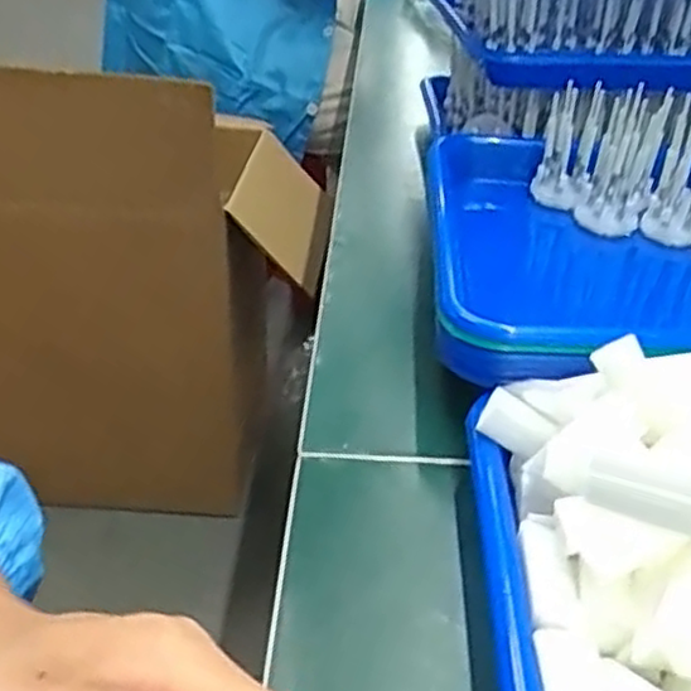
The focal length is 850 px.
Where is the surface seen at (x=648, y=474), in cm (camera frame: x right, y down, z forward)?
(9.7, 4.1, 26.2)

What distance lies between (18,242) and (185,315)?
0.22 metres

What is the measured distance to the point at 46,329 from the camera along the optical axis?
1133 millimetres

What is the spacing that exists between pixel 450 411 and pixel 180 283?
0.76 m

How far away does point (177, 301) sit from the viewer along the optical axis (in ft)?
3.67

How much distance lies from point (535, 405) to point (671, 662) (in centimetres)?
12.1

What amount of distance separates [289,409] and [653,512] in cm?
128.4

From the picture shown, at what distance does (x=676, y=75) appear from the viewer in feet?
1.86

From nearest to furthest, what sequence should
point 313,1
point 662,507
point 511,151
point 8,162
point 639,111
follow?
point 662,507 < point 639,111 < point 511,151 < point 8,162 < point 313,1

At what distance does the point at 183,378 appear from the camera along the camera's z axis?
1.15 m

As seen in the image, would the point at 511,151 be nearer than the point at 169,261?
Yes

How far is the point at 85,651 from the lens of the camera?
189 mm

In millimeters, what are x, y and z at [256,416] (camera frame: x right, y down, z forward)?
(-155, 126, 1508)

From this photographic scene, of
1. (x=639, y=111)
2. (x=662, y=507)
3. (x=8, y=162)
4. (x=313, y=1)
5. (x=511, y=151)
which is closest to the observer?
(x=662, y=507)

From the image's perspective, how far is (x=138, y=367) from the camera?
1146 millimetres

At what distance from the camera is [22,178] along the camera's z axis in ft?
3.55

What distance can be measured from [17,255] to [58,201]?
91 millimetres

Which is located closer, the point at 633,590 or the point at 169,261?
the point at 633,590

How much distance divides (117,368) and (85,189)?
0.23 meters

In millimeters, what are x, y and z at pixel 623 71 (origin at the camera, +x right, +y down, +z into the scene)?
(192, -189, 578)

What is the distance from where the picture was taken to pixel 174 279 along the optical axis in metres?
1.11

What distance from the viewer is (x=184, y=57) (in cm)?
156.2

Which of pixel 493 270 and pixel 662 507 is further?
pixel 493 270
